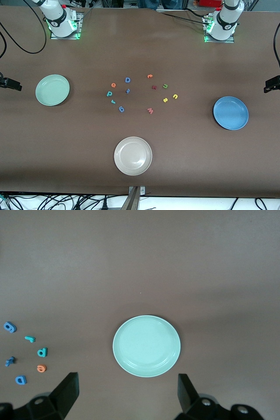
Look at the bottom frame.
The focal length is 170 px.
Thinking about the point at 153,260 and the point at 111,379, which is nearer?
the point at 153,260

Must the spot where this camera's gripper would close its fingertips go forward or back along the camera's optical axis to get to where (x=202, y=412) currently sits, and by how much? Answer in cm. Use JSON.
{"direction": "back", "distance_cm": 6.9}

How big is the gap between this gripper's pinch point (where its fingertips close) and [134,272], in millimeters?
344

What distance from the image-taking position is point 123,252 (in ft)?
1.46

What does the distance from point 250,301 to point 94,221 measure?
473 mm

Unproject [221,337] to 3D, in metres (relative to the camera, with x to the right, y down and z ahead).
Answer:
(0.241, 0.064, 0.502)

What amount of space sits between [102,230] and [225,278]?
13.78 inches

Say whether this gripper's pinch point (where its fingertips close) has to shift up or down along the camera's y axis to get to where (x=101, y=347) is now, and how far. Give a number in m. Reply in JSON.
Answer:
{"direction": "down", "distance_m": 0.039}

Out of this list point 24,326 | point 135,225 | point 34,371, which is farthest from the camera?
point 34,371

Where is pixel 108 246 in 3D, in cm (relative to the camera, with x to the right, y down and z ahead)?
(-8.5, -18.2, 44.3)

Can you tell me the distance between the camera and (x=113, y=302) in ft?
1.59

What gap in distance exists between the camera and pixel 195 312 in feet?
1.59

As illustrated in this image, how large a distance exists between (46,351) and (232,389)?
614 millimetres

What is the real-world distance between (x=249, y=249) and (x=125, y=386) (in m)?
0.54

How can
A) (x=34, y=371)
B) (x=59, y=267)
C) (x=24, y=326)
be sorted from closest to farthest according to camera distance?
(x=59, y=267), (x=24, y=326), (x=34, y=371)

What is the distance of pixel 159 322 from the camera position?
1.602ft

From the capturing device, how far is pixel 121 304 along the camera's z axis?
484mm

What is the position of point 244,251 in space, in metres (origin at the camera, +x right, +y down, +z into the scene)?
(0.269, -0.168, 0.437)

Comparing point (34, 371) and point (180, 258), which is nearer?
point (180, 258)

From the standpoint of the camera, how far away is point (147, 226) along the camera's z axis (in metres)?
0.43

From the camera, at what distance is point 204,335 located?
1.648 ft

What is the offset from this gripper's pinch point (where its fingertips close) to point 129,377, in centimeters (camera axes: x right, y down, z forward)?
(-2.8, 14.3, 38.6)

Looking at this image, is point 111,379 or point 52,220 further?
point 111,379

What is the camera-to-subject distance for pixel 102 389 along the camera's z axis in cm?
56.6

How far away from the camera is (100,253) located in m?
0.45

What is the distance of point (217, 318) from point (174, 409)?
1.133 feet

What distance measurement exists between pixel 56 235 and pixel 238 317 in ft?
1.80
